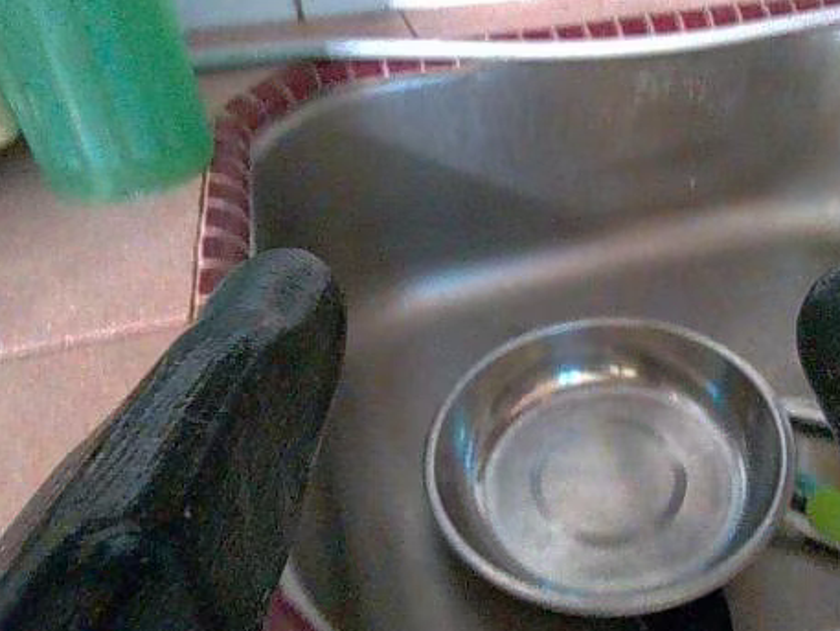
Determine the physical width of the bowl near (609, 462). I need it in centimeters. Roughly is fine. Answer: About 16 centimeters, judging by the image.
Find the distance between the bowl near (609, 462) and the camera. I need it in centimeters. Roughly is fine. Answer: The depth is 36 centimeters.
